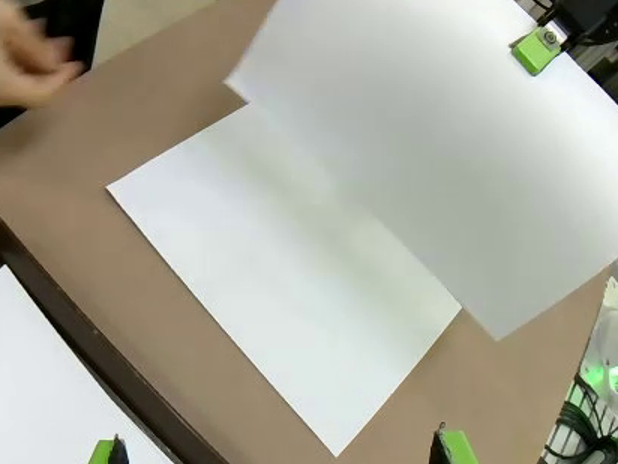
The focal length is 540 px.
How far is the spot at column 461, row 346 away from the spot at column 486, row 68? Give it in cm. 29.0 cm
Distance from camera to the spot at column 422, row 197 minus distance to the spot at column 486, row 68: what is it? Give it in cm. 5.1 cm
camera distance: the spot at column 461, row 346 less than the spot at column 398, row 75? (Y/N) N
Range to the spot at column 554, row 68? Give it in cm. 33.7 cm
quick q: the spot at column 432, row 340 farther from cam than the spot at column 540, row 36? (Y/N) Y
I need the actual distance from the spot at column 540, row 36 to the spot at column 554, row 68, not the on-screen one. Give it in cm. 2.4 cm
